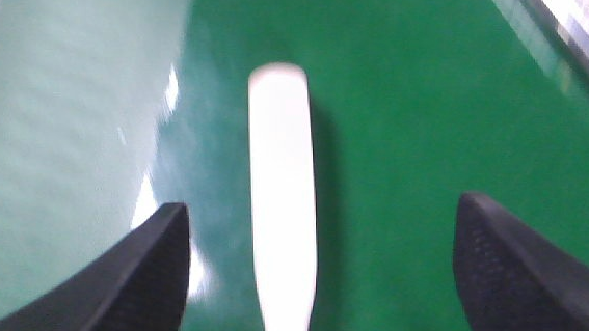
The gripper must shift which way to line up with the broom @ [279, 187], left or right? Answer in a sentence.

To grasp the broom @ [279, 187], the jaws have to slide left.

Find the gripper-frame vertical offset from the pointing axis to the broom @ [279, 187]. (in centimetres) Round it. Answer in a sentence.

The TCP, moving up or down in the tool frame to center on the broom @ [279, 187], needs to go 9 cm down.

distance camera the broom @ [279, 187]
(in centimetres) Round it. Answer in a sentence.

The estimated depth of the broom @ [279, 187] from the camera is 32 cm.

